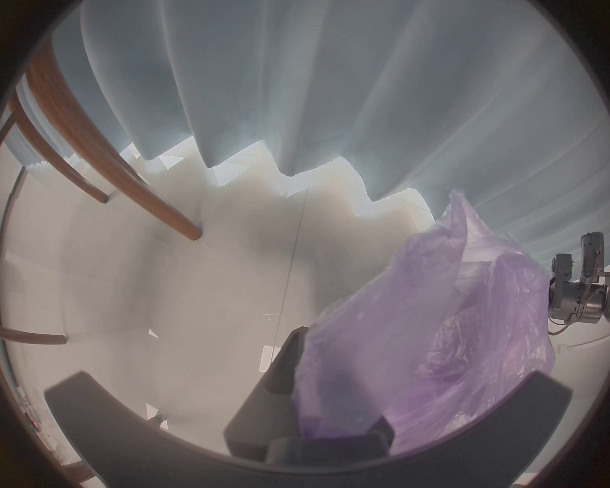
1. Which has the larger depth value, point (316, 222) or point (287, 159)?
point (316, 222)
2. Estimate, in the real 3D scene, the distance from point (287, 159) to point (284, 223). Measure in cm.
12.1 centimeters
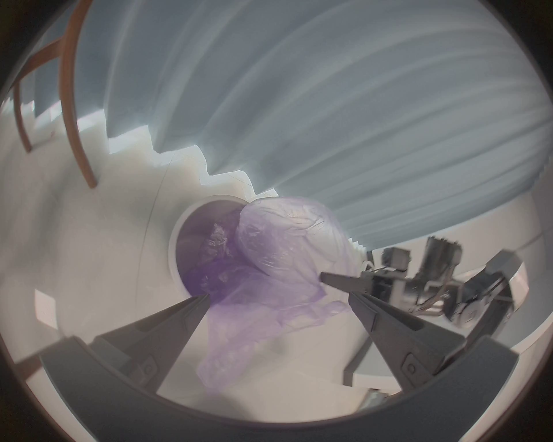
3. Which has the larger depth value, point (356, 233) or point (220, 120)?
point (356, 233)
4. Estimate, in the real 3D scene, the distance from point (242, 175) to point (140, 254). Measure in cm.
48.2 centimeters
